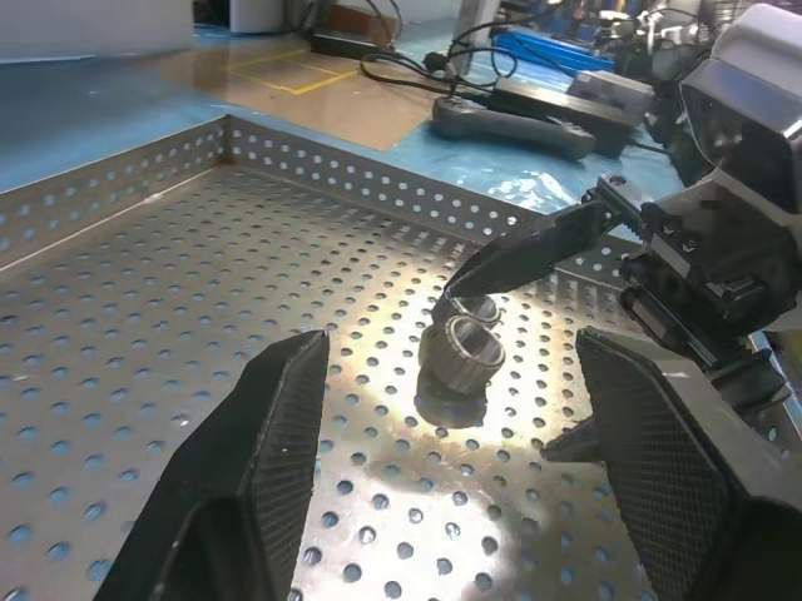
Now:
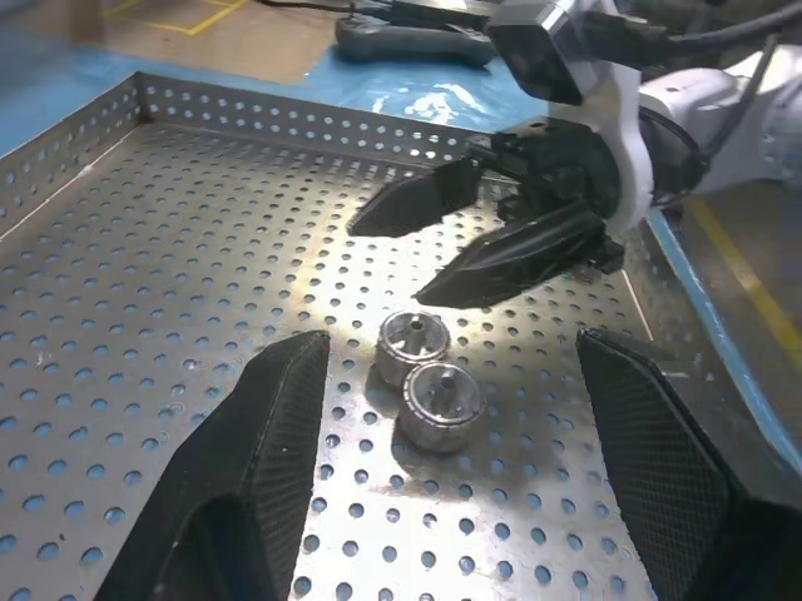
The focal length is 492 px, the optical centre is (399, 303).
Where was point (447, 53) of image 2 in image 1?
[542, 142]
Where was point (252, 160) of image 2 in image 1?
[316, 214]
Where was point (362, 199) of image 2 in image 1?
[421, 271]
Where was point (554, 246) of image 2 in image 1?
hidden
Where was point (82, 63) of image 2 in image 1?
[188, 105]
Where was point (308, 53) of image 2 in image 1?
[402, 125]
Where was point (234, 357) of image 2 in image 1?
hidden
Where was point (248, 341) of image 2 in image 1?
hidden
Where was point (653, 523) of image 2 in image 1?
on the gripper
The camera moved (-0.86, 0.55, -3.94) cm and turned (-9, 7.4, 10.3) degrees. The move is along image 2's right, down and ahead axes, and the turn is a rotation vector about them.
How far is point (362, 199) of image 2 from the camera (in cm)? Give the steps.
In image 1: (421, 271)
Lens distortion: small
Corrected for the turn = (421, 271) rotated by (9, -7.4, -10.3) degrees = (344, 194)
Parallax in x = 344 - 362 = -18 px
Pixels from centre = 344 - 399 = -55 px
Depth = (focal length × move right - pixels from centre × move ahead) / parallax = (492 × (-0.86) - (-55) × (-3.94)) / (-18) = (-423.12 - 216.7) / (-18) = -639.82 / (-18) = 35.5 cm
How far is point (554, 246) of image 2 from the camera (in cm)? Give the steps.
In image 1: hidden, so can't triangulate
Depth ≈ 18.5 cm
